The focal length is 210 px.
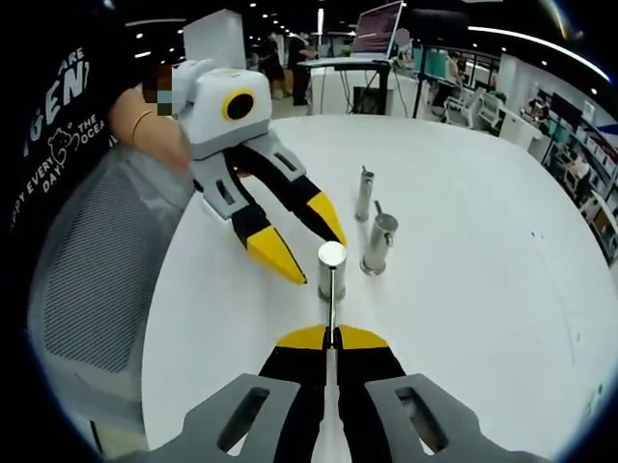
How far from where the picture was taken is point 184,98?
10.3 cm

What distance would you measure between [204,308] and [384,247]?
0.184m

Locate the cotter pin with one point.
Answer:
(331, 317)

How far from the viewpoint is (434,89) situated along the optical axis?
2.505 m

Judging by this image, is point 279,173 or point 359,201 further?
point 359,201

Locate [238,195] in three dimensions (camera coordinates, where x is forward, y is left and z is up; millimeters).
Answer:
(140, 62, 30)

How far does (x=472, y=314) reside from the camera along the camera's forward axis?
6.22 inches

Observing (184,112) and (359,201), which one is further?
(359,201)

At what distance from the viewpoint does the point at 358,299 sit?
18.1 cm

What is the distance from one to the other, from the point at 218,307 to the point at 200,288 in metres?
0.034

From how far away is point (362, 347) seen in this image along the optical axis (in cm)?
8.1

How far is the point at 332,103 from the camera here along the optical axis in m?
1.691

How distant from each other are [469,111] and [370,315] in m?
2.676

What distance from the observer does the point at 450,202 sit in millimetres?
266

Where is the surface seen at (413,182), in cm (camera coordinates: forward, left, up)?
(29.4, -14.5, 8.4)

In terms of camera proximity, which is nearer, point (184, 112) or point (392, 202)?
point (184, 112)

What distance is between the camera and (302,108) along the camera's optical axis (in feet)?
9.396

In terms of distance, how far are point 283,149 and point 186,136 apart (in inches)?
3.45
